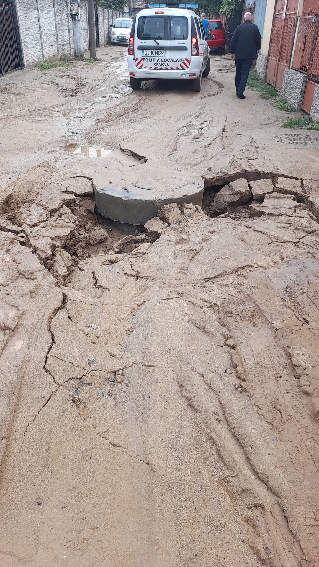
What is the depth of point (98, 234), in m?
4.680
